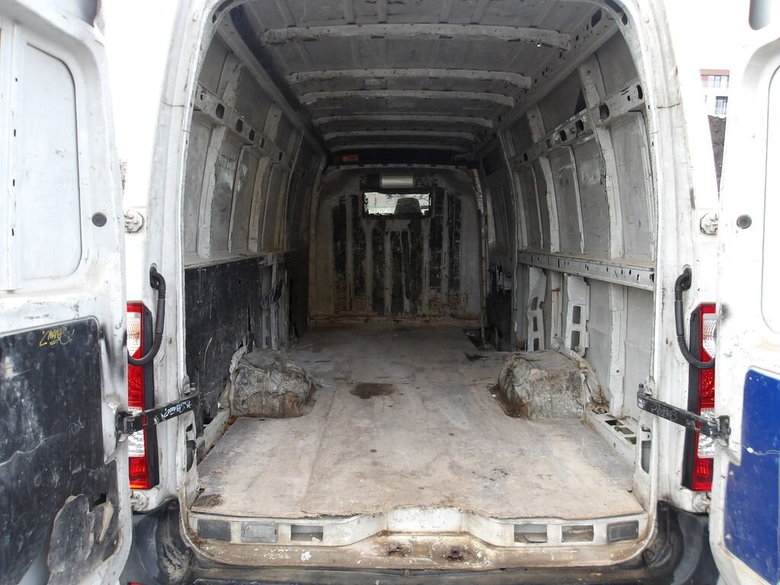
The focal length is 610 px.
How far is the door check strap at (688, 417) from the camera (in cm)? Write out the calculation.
Edges: (637, 396), (730, 432)
True span ≈ 30.9 cm
Span in the image = √((730 - 637)² + (432 - 396)²) = 100 px
Depth = focal length · true span / span in the image = 610 · 30.9 / 100 = 188.5 cm
